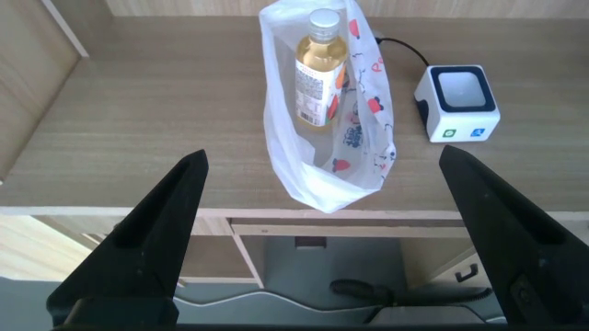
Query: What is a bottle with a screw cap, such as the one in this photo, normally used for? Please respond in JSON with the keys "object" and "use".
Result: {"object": "bottle", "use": "holding and storing liquid"}
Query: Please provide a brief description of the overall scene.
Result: The photo shows a wood-grain counter viewed from above, with an open white patterned bag holding a bottle of golden liquid. To the right of the bag is a white, box-shaped electronic device with a dark-framed top and a black cable. Two dark gripper fingers extend into view from the lower corners, and the grey floor is visible below the counter's edge.
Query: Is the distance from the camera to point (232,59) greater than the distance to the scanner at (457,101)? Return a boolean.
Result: True
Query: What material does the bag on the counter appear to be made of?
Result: The bag appears to be made of thin plastic.
